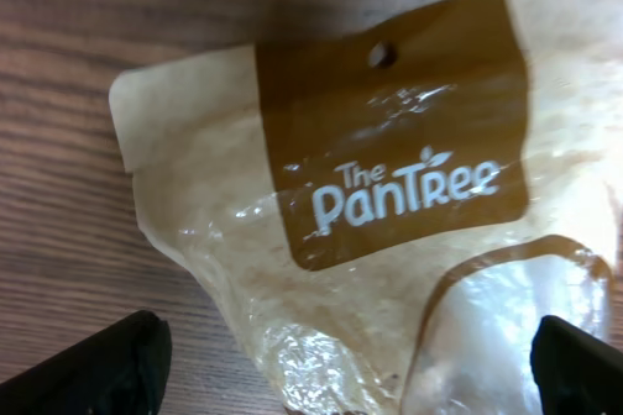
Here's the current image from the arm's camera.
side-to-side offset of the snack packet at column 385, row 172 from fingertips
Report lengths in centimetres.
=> right 1.3
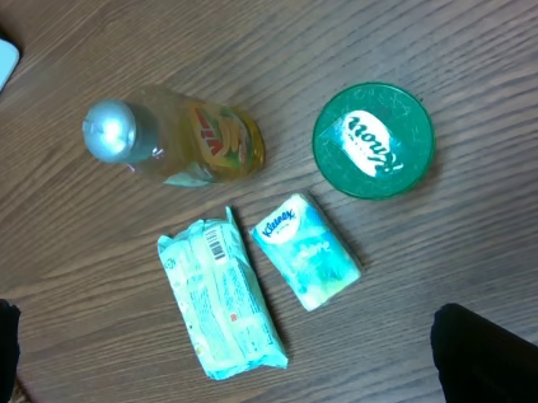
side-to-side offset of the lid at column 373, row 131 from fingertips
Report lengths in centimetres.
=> right 7.3
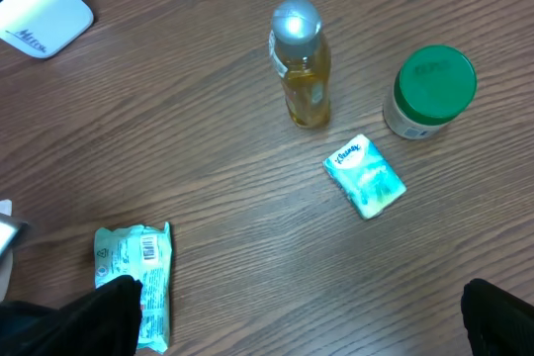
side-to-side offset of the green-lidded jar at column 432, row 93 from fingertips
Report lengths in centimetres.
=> right 10.2
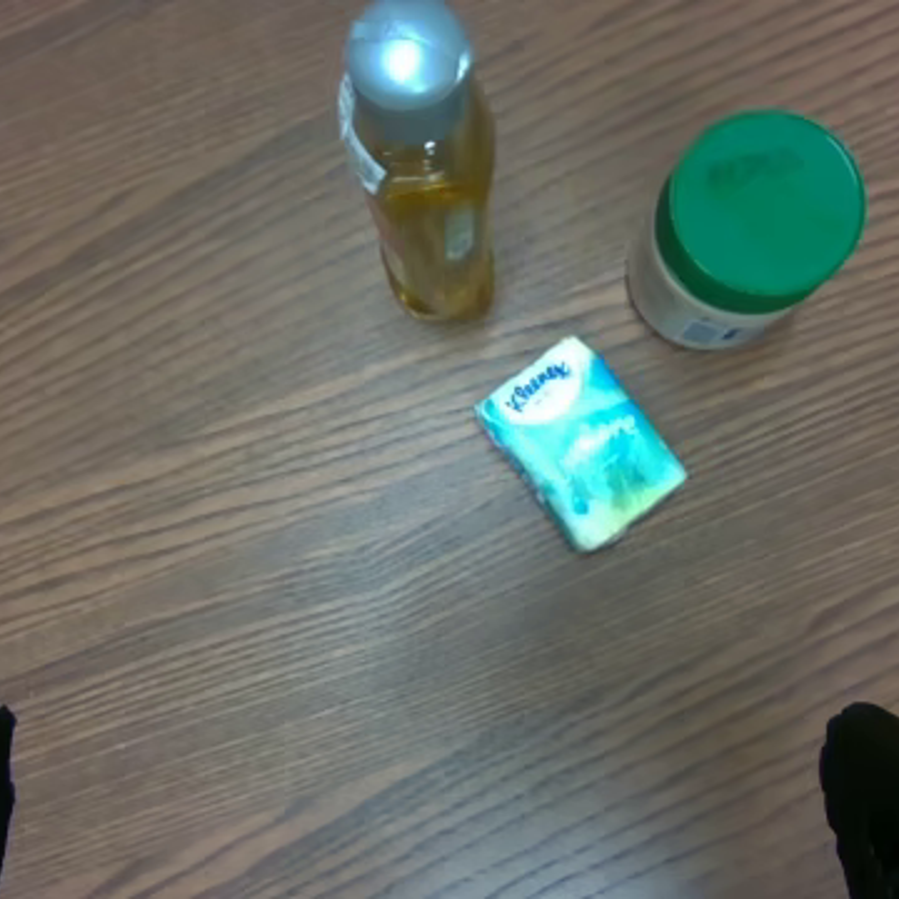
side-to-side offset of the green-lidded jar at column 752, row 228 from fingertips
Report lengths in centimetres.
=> right 10.3
